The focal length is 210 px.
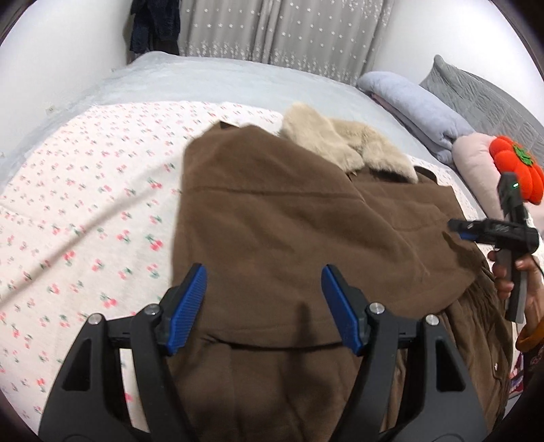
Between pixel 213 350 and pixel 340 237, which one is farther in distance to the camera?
pixel 340 237

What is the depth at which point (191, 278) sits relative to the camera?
10.0cm

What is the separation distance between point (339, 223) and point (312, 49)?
2240 mm

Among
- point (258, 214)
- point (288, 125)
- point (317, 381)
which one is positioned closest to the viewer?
point (317, 381)

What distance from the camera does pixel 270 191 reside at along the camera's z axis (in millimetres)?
200

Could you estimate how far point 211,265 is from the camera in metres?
0.163

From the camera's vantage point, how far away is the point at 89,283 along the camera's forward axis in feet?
0.491

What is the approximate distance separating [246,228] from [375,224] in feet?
0.435

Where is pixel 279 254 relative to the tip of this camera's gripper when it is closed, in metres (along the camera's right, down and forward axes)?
(0.013, -0.002, 0.049)

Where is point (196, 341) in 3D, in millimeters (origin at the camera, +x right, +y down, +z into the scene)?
(-49, 90, 126)

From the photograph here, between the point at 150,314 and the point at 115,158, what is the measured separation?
319mm

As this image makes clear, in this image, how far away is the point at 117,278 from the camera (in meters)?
0.163

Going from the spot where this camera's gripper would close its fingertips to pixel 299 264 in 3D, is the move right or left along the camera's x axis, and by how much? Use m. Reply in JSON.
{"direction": "right", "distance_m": 0.031}

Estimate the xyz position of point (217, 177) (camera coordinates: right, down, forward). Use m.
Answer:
(-0.045, -0.038, 0.197)

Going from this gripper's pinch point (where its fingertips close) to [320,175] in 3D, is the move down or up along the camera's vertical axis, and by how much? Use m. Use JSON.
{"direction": "up", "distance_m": 0.077}

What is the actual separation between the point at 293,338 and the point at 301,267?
0.062m

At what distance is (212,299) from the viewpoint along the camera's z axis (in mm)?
147

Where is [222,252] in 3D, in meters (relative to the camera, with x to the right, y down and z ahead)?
(-0.035, 0.029, 0.170)

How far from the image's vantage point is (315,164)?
20.5 centimetres

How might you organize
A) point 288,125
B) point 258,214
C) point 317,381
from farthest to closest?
point 288,125, point 258,214, point 317,381

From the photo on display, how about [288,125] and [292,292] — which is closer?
[292,292]

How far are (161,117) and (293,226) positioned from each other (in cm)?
39.3

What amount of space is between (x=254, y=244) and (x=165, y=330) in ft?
0.393

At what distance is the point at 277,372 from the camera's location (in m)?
0.127

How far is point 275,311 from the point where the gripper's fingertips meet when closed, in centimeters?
4.5

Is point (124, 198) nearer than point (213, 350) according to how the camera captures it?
No

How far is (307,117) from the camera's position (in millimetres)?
344
